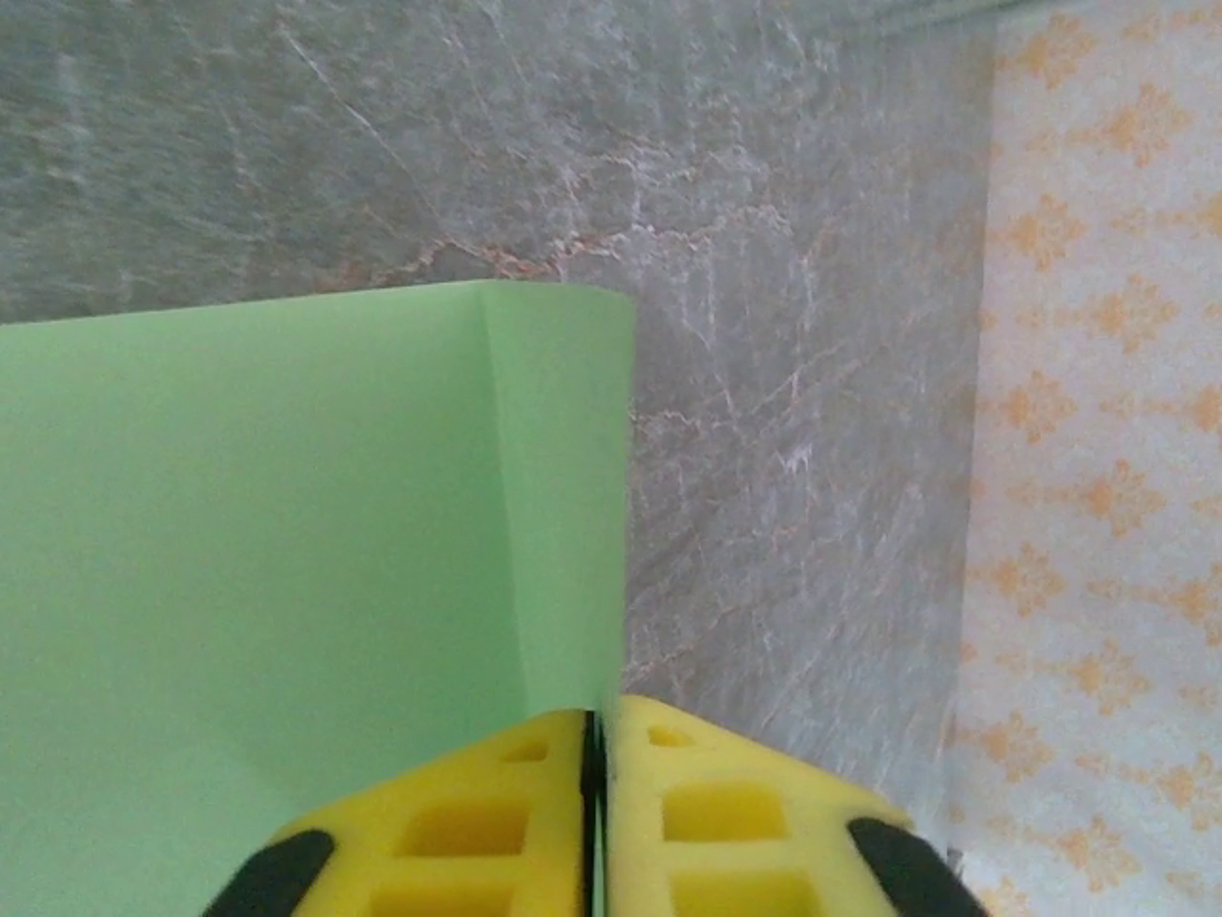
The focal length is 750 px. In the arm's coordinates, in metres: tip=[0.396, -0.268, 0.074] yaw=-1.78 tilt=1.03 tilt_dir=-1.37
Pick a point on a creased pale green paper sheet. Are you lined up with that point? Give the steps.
Creased pale green paper sheet: pixel (312, 530)
Where the gripper would land if it went straight down: (281, 637)
Gap right in the picture ≈ 0.007 m
Gap up in the picture ≈ 0.019 m
Picture right, in the arm's axes = (cos(yaw), sin(yaw)) = (cos(-1.78), sin(-1.78)) = (-0.208, -0.978)
Picture up, in the arm's axes = (-sin(yaw), cos(yaw)) = (0.978, -0.208)
Move = gap right × picture right + gap up × picture up = 0.007 × (-0.208, -0.978) + 0.019 × (0.978, -0.208) = (0.017, -0.011) m
Target = tip + move = (0.396, -0.268) + (0.017, -0.011) = (0.413, -0.279) m
Length of the move = √(0.017² + (-0.011)²) = 0.02025 m
Lined up (within 0.02 m)? 0.02025 ≥ 0.02, so no
